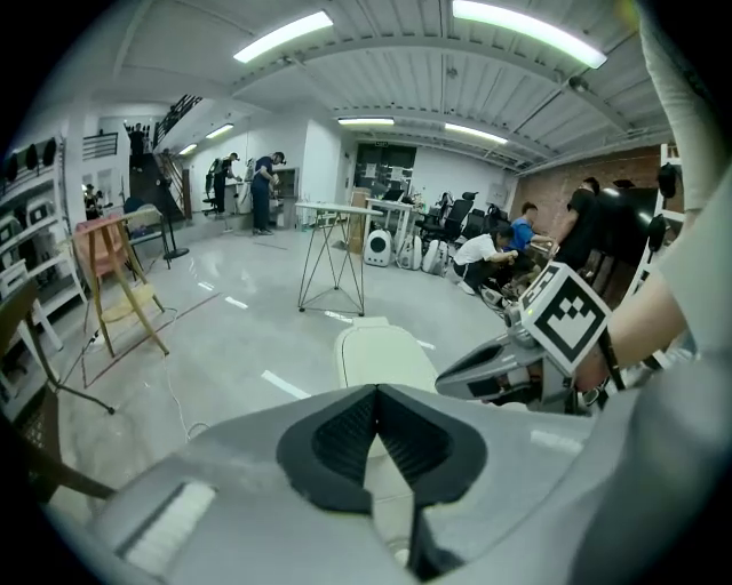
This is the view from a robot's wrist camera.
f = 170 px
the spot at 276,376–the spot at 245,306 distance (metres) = 0.64
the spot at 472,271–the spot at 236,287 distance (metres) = 2.24
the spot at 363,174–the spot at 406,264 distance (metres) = 3.55
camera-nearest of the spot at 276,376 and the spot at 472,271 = spot at 276,376
